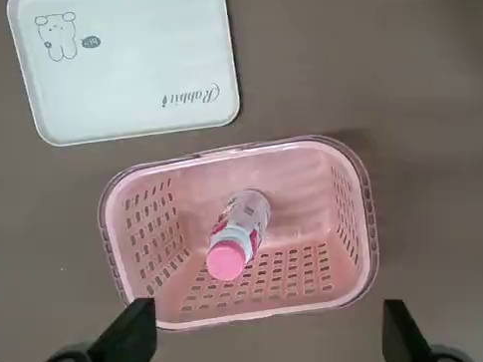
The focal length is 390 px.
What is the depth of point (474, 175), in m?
0.578
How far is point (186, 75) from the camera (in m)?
0.554
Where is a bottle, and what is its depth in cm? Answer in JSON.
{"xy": [238, 229], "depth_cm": 42.5}
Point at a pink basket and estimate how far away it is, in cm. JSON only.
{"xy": [314, 263], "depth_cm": 53.1}
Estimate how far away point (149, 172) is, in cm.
41.2
